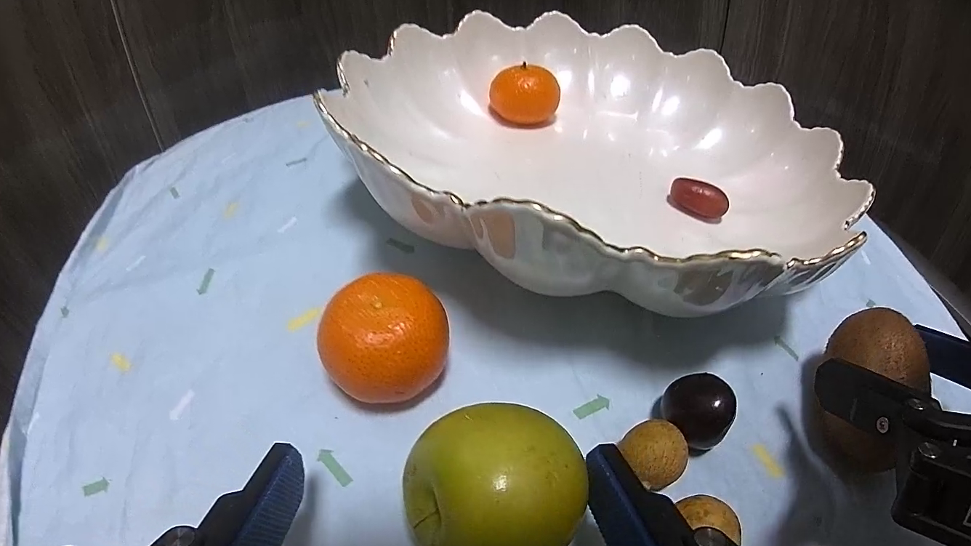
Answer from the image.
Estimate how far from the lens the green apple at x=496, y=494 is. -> 9.0 cm
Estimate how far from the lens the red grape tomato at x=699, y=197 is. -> 19.5 cm
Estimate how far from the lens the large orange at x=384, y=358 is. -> 13.3 cm
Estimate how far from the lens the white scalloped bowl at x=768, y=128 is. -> 20.6 cm
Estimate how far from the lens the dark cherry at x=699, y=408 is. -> 12.1 cm
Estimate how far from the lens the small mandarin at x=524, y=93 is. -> 24.9 cm
